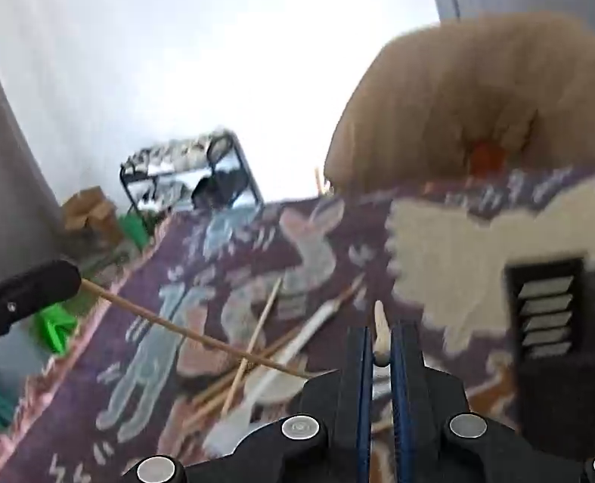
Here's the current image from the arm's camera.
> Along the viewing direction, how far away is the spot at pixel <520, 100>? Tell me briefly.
Approximately 0.607 meters.
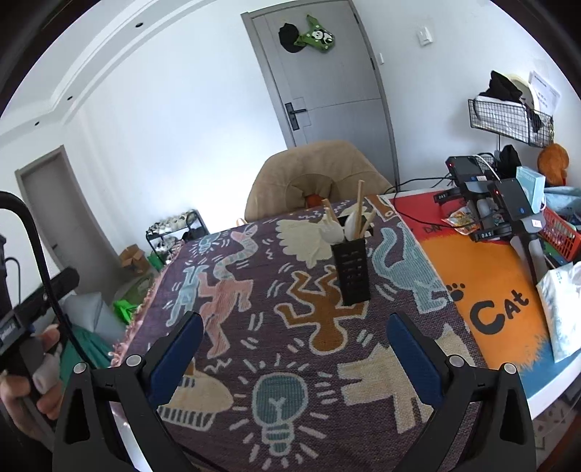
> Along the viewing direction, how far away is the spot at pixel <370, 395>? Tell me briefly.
Approximately 0.218 meters.
